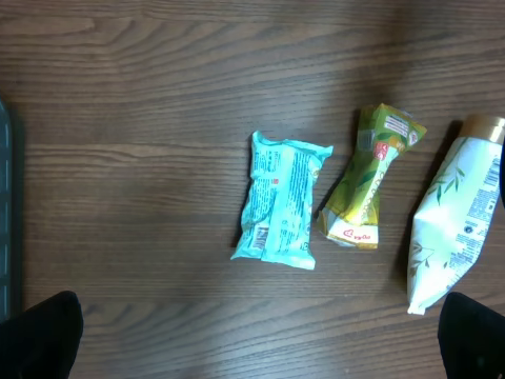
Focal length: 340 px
L/R of the white tube at pixel column 453, row 215 w.r.t. gripper: Right.
the white barcode at pixel column 366, row 135 L/R: Right.
the white barcode at pixel column 366, row 135 camera distance: 12.1 inches.
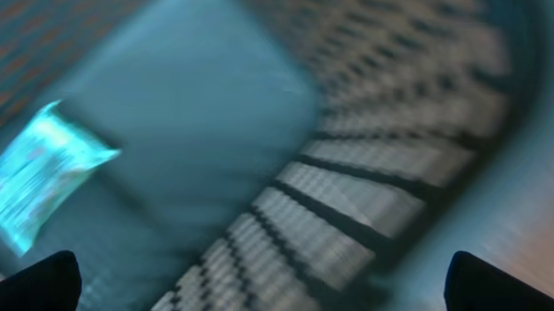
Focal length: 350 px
L/R of the green packet at pixel column 52, row 158 w.r.t. gripper: Left.
the green packet at pixel column 52, row 158 camera distance: 13.1 inches.
